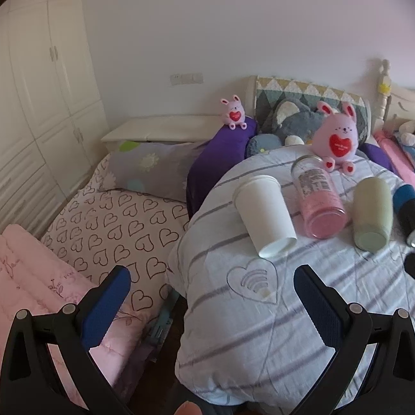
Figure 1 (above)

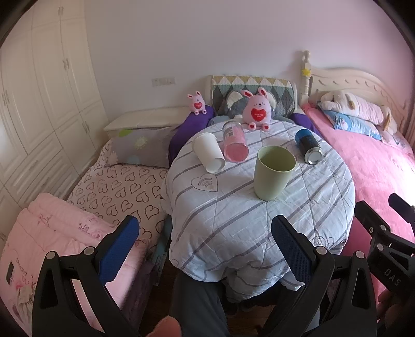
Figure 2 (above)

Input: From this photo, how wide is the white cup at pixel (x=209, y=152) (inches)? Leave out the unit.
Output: 2.4
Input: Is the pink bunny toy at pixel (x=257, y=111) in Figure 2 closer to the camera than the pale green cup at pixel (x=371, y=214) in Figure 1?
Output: no
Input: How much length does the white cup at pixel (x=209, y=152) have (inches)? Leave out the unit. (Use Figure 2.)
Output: 4.4
